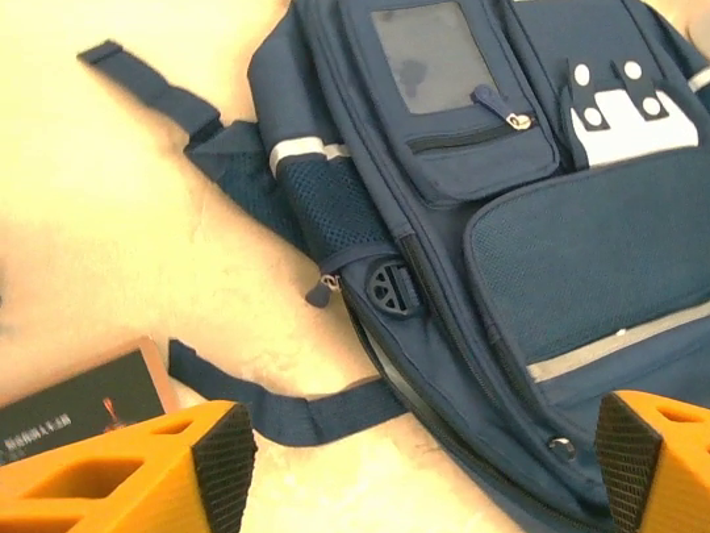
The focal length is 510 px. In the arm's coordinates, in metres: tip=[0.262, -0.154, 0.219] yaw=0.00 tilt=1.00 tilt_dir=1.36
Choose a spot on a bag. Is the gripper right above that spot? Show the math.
Bag: pixel (521, 178)
Where the gripper would land: (295, 481)
Offset right in the image ≈ 0.118 m
Offset up in the image ≈ 0.179 m
Image right, in the arm's axes = (cos(yaw), sin(yaw)) = (cos(0.00), sin(0.00)) = (1.000, 0.000)
Image up, in the arm's axes = (-sin(yaw), cos(yaw)) = (0.000, 1.000)
Move = offset right * image right + offset up * image up = 0.118 * (1.000, 0.000) + 0.179 * (0.000, 1.000) = (0.118, 0.179) m
New position = tip + move = (0.262, -0.154) + (0.118, 0.179) = (0.380, 0.025) m
Length of the move = sqrt(0.118^2 + 0.179^2) = 0.214 m
Lined up (within 0.02 m)? 0.214 >= 0.02, so no
